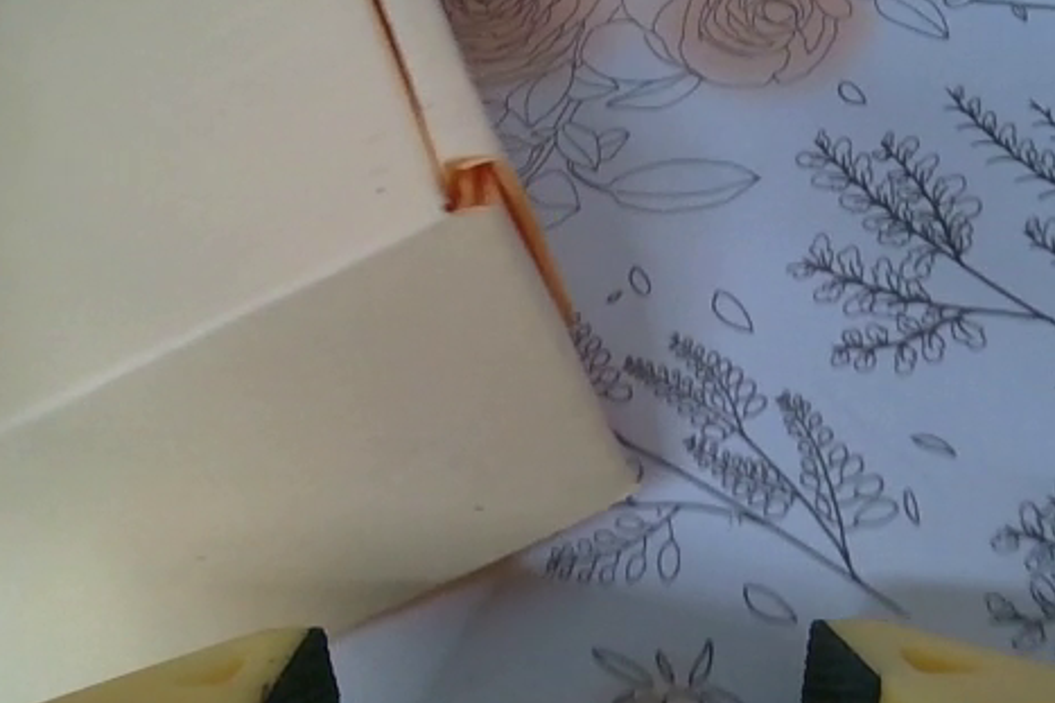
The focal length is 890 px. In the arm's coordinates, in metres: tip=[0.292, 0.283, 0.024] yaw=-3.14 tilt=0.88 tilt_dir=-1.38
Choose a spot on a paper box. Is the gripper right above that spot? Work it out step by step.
Paper box: at (204, 362)
Spot straight below the gripper: (592, 671)
Gap right in the picture ≈ -0.023 m
Gap up in the picture ≈ 0.023 m
Picture right, in the arm's axes = (cos(yaw), sin(yaw)) = (cos(-3.14), sin(-3.14)) = (-1.000, -0.002)
Picture up, in the arm's axes = (-sin(yaw), cos(yaw)) = (0.002, -1.000)
Move = gap right * picture right + gap up * picture up = -0.023 * (-1.000, -0.002) + 0.023 * (0.002, -1.000) = (0.023, -0.023) m
Target = tip + move = (0.292, 0.283) + (0.023, -0.023) = (0.315, 0.260) m
Length of the move = sqrt(0.023^2 + (-0.023)^2) = 0.033 m
Lined up (within 0.02 m)? 0.033 >= 0.02, so no
